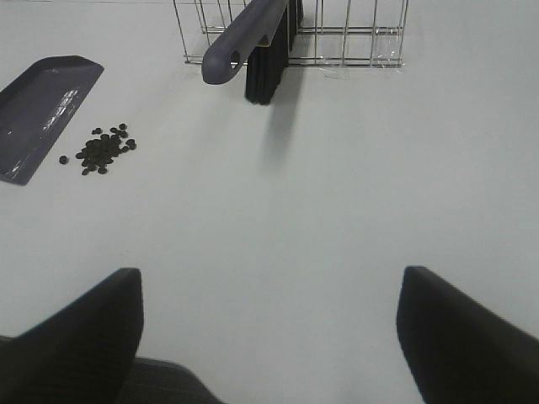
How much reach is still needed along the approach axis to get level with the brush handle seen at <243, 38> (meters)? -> 0.30 meters
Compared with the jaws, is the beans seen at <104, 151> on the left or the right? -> Left
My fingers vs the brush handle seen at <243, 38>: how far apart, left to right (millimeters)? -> Left by 17 millimeters
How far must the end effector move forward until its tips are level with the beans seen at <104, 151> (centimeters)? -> 38 centimeters
